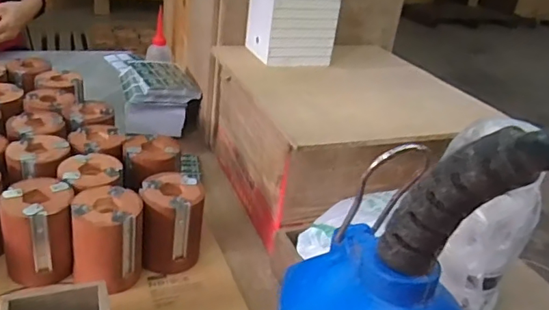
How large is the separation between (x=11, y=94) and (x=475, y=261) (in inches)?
27.39

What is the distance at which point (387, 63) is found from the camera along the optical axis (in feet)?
2.80

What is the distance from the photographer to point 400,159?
26.19 inches

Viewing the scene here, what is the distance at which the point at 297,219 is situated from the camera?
67.1 centimetres

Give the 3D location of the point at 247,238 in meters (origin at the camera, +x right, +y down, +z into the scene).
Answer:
(-0.040, 0.120, 0.741)

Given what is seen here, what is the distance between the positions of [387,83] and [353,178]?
18.9 cm

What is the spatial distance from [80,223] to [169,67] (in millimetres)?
509

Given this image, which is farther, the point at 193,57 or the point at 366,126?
the point at 193,57

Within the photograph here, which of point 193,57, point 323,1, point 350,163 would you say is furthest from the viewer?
point 193,57

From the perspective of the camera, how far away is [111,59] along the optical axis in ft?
4.03

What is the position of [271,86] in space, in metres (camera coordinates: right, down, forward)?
(-0.004, -0.090, 0.676)

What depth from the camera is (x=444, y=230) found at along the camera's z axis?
3.67 inches

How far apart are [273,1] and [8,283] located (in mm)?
504

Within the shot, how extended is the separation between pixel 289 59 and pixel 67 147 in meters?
0.34

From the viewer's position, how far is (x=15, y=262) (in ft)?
1.87

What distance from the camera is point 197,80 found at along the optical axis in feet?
3.15

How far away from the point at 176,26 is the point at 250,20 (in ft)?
1.11

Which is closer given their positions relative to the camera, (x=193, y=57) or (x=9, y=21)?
(x=193, y=57)

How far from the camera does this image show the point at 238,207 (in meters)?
0.79

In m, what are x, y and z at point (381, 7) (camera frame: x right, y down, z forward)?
(0.193, -0.265, 0.931)

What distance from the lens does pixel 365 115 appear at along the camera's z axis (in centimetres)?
64.7

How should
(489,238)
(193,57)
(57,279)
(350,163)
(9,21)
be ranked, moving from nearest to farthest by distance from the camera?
1. (489,238)
2. (57,279)
3. (350,163)
4. (193,57)
5. (9,21)

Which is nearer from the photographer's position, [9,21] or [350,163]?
[350,163]
